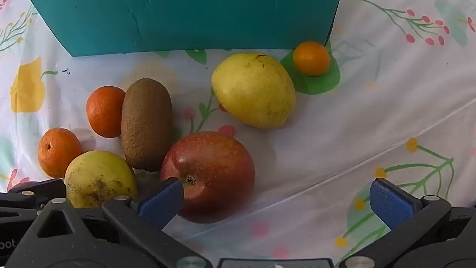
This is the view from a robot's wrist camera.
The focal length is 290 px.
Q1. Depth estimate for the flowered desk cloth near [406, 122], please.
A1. About 252mm

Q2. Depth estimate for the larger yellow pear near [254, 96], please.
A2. About 199mm

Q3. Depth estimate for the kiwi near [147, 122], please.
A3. About 196mm

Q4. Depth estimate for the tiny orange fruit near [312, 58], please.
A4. About 246mm

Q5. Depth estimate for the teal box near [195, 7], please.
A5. About 215mm

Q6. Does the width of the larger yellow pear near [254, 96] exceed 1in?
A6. Yep

